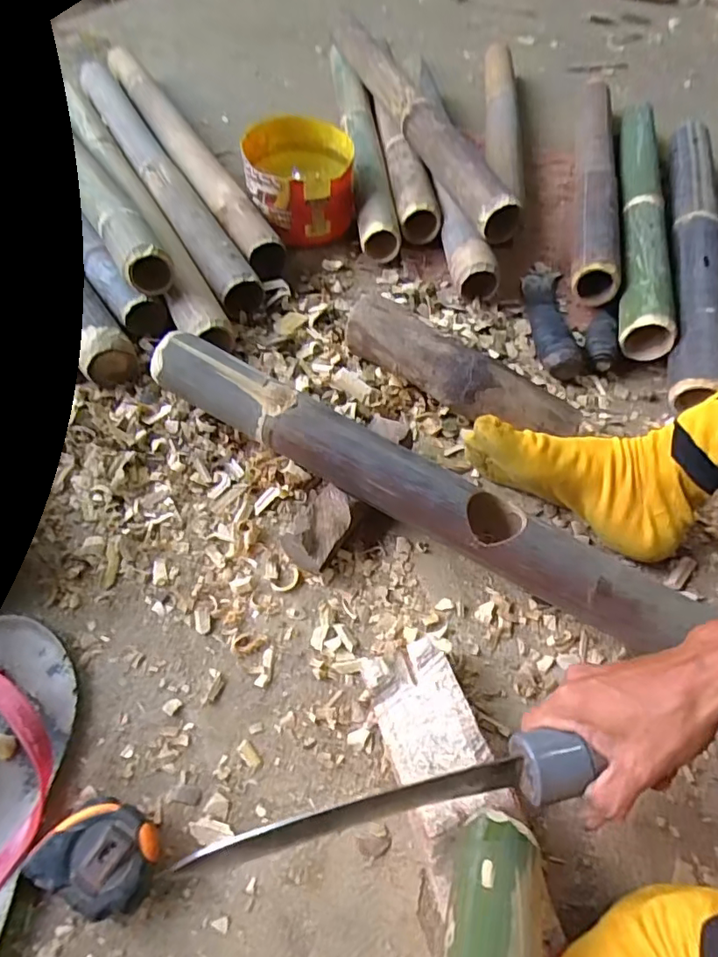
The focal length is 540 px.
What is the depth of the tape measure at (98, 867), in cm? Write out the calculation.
Opposite edges: (138, 808), (73, 910)
True span ≈ 7.9 cm
Apparent span = √((138 − 73)² + (910 − 808)²) = 121 px
Distance = focal length × true span / apparent span = 540 × 7.9 / 121 = 35.3 cm
